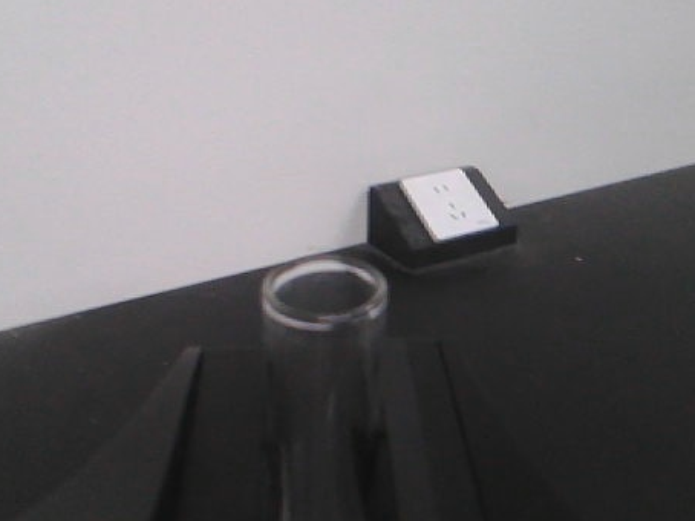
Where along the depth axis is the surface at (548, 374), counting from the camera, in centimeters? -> The surface at (548, 374) sits about 63.4 centimeters away.
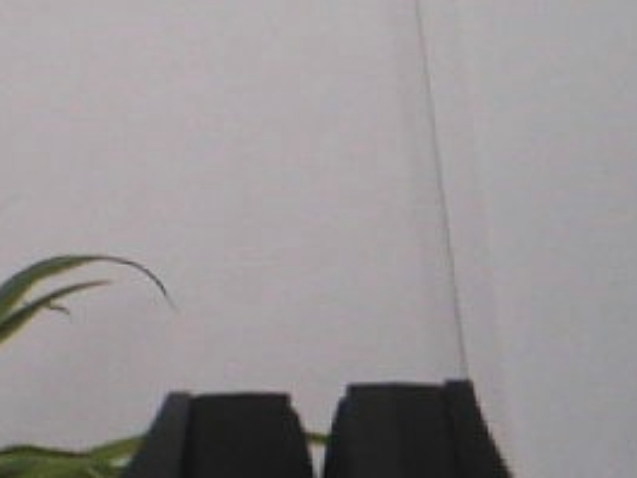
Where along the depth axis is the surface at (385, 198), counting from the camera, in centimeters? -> The surface at (385, 198) sits about 84.7 centimeters away.
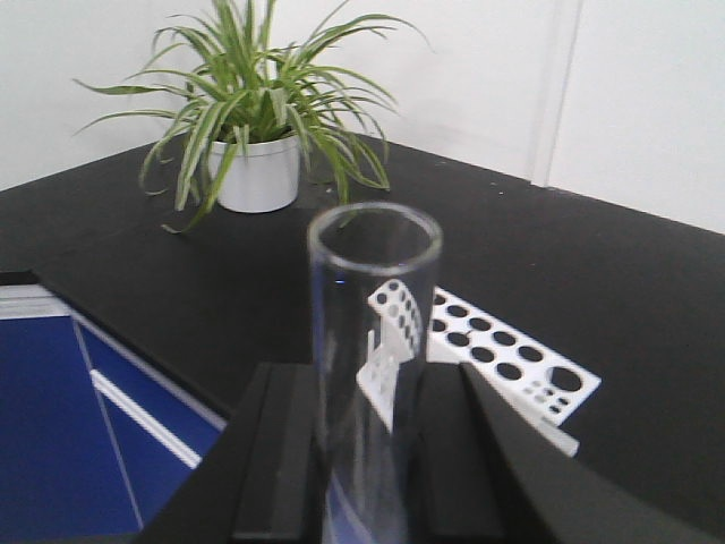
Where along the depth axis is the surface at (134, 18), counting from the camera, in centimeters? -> The surface at (134, 18) sits about 108.0 centimeters away.
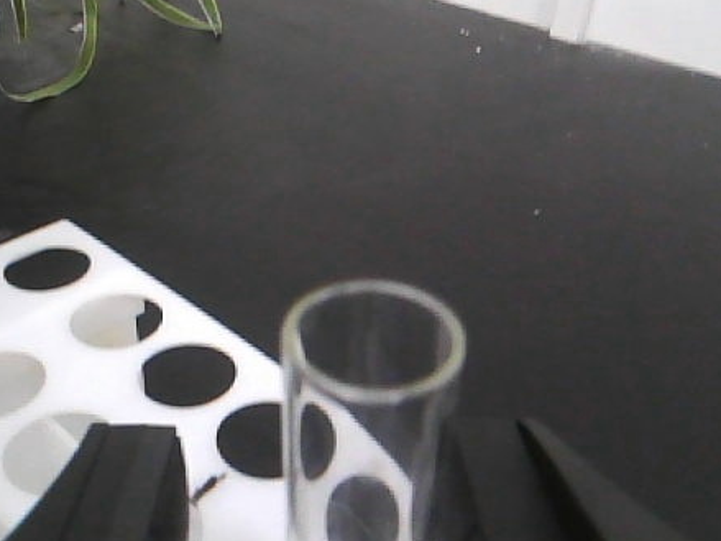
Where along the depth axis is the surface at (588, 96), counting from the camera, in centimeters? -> The surface at (588, 96) sits about 60.8 centimeters away.
